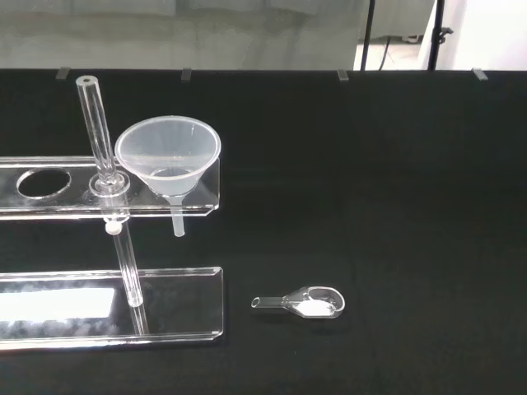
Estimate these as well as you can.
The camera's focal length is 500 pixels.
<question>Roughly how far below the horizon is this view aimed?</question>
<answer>~42°</answer>
